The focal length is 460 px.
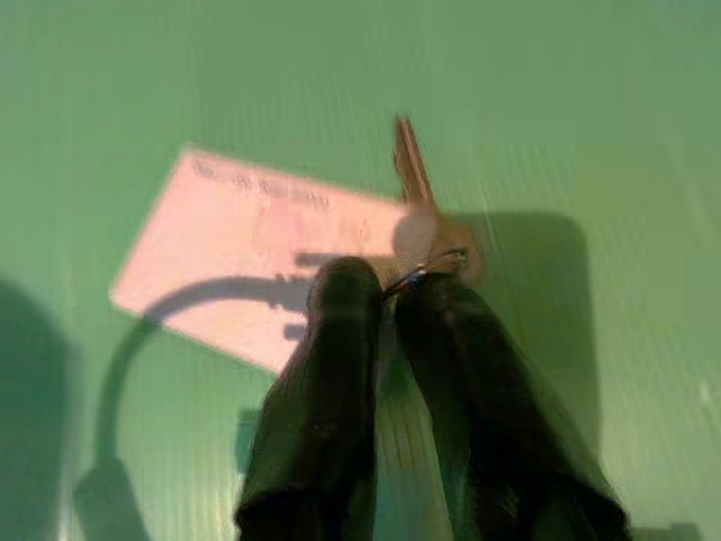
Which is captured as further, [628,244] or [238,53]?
[238,53]

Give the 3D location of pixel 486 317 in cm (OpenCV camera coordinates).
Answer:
(2.1, 0.8, 7.6)

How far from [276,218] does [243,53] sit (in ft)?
0.199

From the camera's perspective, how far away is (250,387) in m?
0.116

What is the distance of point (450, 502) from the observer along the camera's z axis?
0.236 feet

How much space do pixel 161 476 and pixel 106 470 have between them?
1.6 centimetres

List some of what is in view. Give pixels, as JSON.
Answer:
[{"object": "key ring", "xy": [434, 265]}]

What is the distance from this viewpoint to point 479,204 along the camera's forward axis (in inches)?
4.91

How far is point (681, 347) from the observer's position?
11.0 cm

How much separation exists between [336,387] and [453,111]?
0.098 m

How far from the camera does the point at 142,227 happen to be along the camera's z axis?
135 millimetres

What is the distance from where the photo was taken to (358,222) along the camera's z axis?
0.122 m

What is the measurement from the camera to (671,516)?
100 mm

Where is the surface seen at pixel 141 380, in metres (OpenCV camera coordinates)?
(-0.059, 0.030, 0.122)

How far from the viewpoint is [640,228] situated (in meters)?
0.120

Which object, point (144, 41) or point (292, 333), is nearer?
point (292, 333)

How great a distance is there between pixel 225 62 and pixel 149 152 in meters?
0.038
